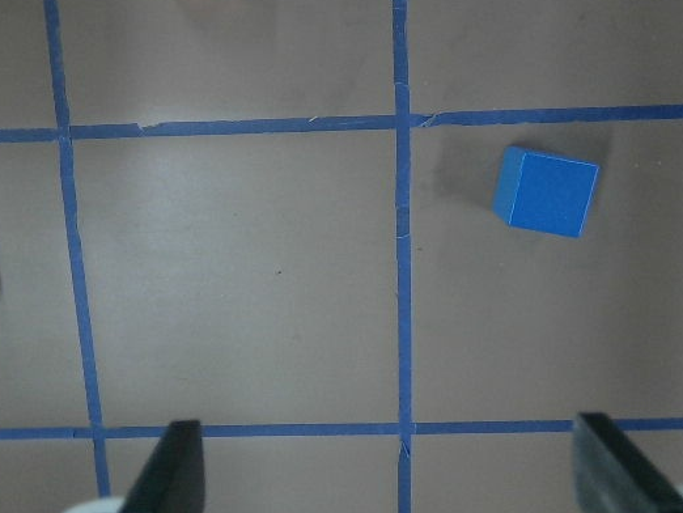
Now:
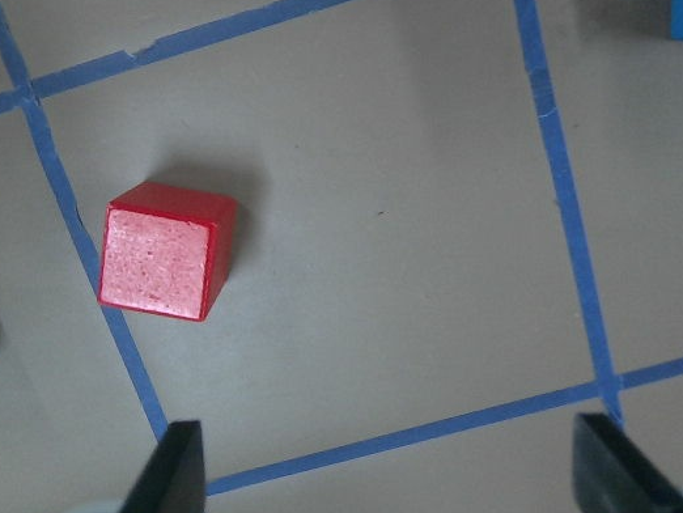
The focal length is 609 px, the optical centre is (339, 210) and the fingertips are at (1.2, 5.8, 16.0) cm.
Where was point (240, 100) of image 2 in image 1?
[204, 175]
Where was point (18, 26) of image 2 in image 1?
[71, 90]
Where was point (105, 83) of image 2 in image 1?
[118, 140]
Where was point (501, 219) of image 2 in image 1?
[358, 297]
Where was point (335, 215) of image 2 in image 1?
[249, 266]
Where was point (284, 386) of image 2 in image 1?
[185, 373]
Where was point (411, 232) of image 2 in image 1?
[296, 290]
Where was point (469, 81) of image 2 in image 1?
[357, 203]
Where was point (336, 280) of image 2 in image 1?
[239, 310]
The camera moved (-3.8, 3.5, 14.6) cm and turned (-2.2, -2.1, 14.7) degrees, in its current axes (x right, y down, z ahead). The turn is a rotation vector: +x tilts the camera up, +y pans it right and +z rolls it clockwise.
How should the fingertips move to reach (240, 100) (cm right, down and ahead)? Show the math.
In image 1: (204, 175)
Lens distortion: small
Without the rotation = (204, 175) rotated by (2.2, 2.1, -14.7) degrees = (219, 185)
Parallax in y = 185 - 100 = 85 px
Pixels from centre = 185 - 210 = -25 px
Depth = (focal length × move down - pixels from centre × move ahead) / parallax = (609 × 3.5 - (-25) × 14.6) / 85 = (2131.5 - (-365)) / 85 = 2496.5 / 85 = 29.4 cm
Right of the camera = (x - centre x) × depth / focal length = (240 - 339) × 29.4 / 609 = -4.8 cm
Down from the camera = (y - centre y) × depth / focal length = (100 - 210) × 29.4 / 609 = -5.3 cm
From the fingertips = (right, down, depth) - fingertips = (-4.8, -5.3, 29.4) - (1.2, 5.8, 16.0) = (-6.0, -11.1, 13.4) cm
Would closing now pinch that exact spot? no
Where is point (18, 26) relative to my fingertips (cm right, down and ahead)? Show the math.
In image 1: (71, 90)
Lens distortion: small
Without the rotation = (71, 90) rotated by (2.2, 2.1, -14.7) degrees = (71, 137)
Parallax in y = 137 - 26 = 111 px
Pixels from centre = 137 - 210 = -73 px
Depth = (focal length × move down - pixels from centre × move ahead) / parallax = (609 × 3.5 - (-73) × 14.6) / 111 = (2131.5 - (-1065.8)) / 111 = 3197.3 / 111 = 28.8 cm
Right of the camera = (x - centre x) × depth / focal length = (18 - 339) × 28.8 / 609 = -15.2 cm
Down from the camera = (y - centre y) × depth / focal length = (26 - 210) × 28.8 / 609 = -8.7 cm
From the fingertips = (right, down, depth) - fingertips = (-15.2, -8.7, 28.8) - (1.2, 5.8, 16.0) = (-16.4, -14.5, 12.8) cm
Would closing now pinch that exact spot? no
